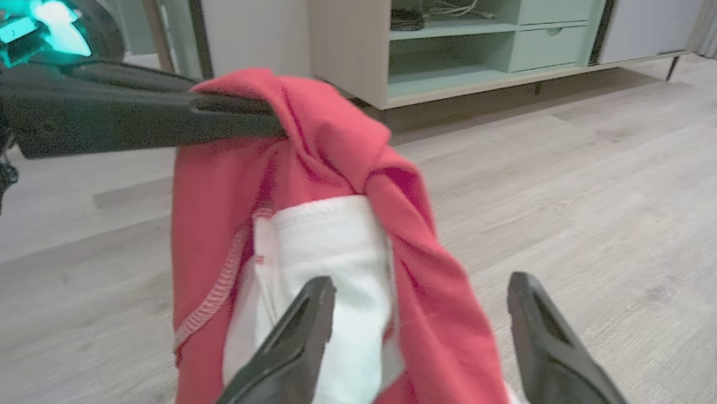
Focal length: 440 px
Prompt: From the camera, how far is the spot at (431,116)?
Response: Roughly 169.5 cm

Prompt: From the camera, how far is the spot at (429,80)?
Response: Roughly 142.7 cm

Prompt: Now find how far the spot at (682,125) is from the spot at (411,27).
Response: Roughly 133.2 cm

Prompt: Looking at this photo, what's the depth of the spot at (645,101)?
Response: Roughly 197.9 cm

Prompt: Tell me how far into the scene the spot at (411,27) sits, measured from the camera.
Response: Roughly 127.2 cm

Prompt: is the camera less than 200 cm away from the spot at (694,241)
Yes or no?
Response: Yes

